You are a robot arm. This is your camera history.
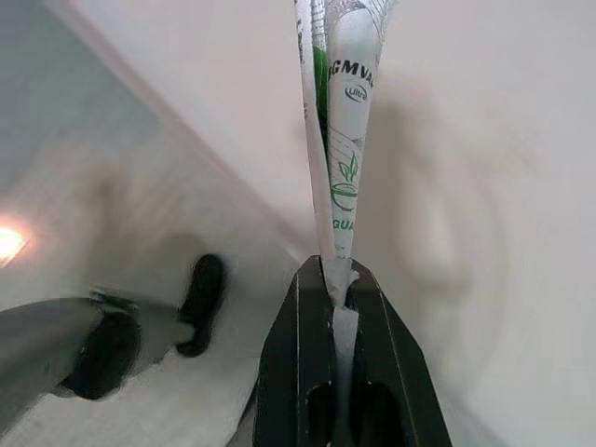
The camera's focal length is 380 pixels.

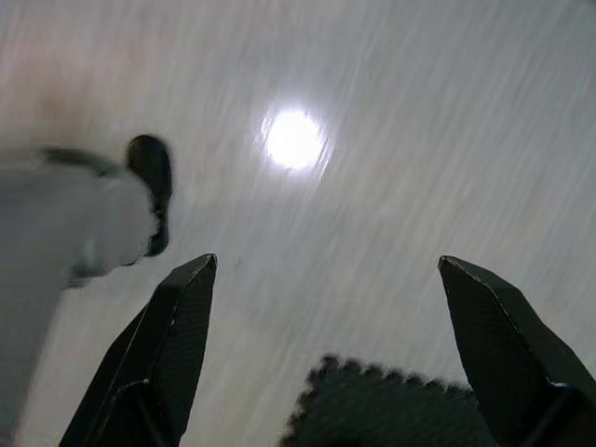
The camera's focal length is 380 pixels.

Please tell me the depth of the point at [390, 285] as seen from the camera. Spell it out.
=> Seventy centimetres.
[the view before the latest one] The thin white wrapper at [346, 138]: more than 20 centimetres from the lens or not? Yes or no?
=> No.
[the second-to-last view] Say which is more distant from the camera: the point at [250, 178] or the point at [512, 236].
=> The point at [250, 178].
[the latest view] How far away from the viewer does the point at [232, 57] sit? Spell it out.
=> Fifty-seven centimetres.
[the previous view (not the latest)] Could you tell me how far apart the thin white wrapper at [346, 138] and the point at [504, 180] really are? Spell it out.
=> Seventeen centimetres.
